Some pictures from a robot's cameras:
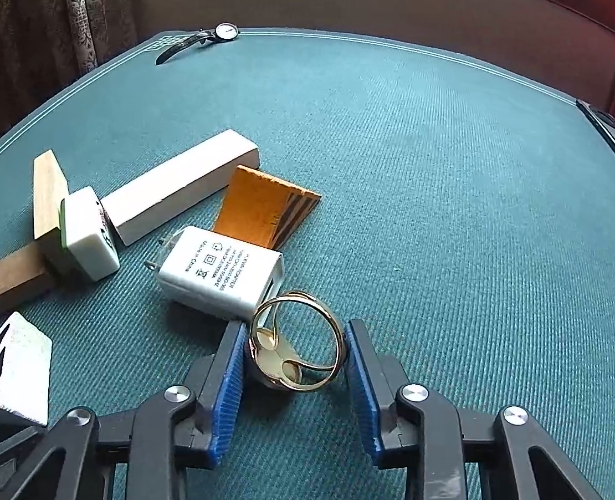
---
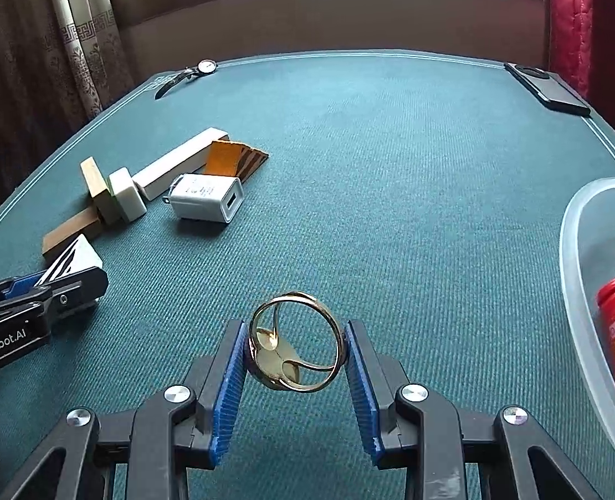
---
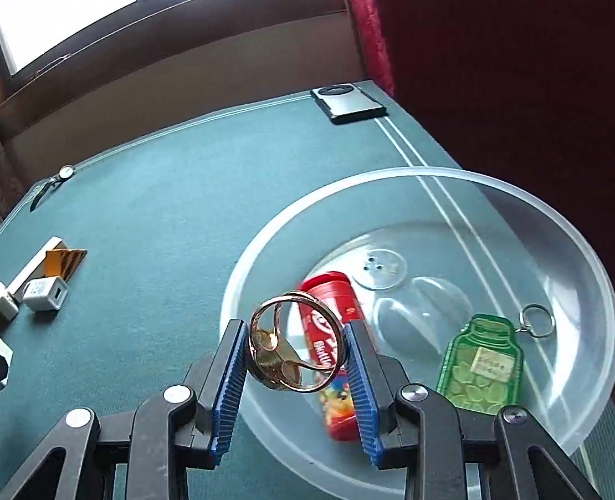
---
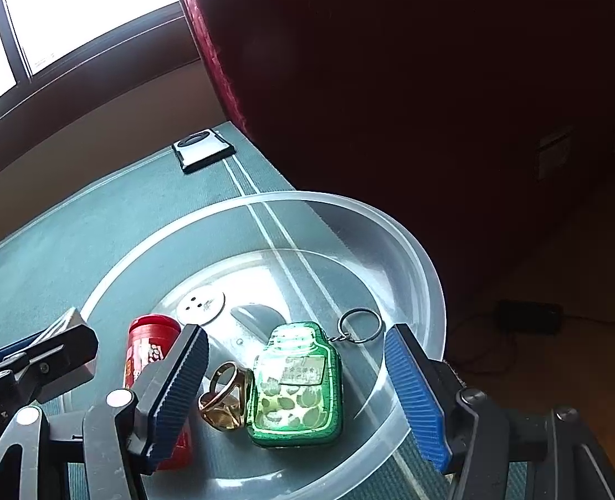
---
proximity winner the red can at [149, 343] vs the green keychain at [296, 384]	green keychain
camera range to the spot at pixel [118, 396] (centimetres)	7.2
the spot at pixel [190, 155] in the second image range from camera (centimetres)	26.7
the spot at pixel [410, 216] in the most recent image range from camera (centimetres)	70.8
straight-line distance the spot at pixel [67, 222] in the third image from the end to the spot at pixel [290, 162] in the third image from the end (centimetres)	19.5
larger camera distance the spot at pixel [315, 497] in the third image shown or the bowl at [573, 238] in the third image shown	bowl at [573, 238] in the third image shown
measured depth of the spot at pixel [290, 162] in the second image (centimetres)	26.5
